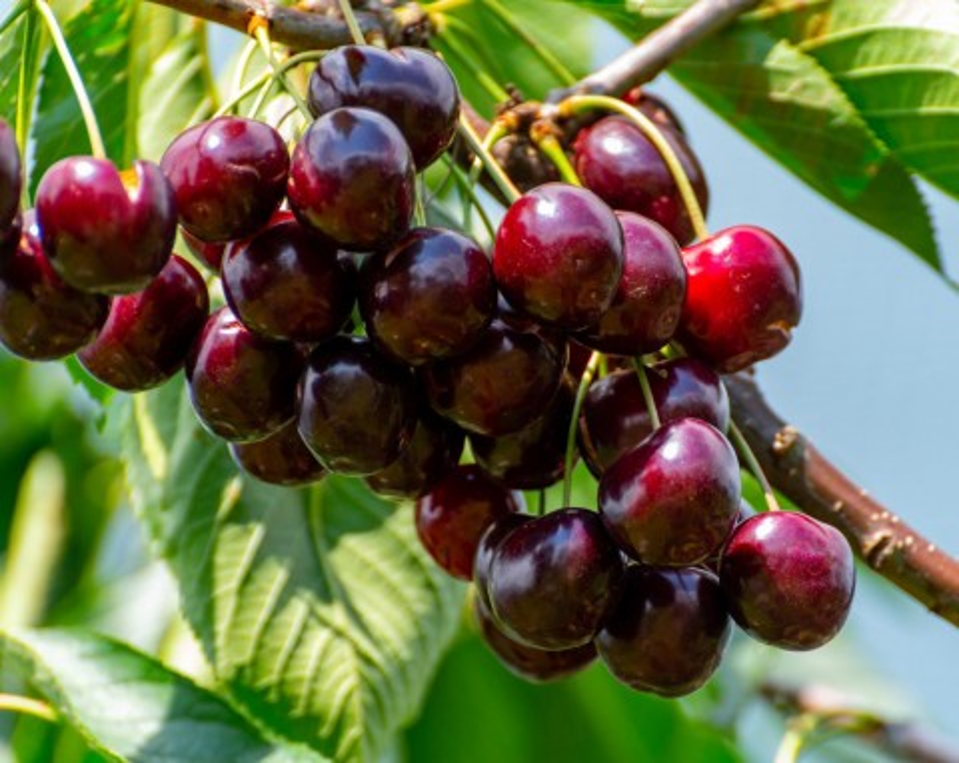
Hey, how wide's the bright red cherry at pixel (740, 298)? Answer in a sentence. I'd estimate 1.0 in.
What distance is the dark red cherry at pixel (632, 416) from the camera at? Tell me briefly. 18.5 in.
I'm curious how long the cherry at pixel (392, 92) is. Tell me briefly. Looks like 1.0 in.
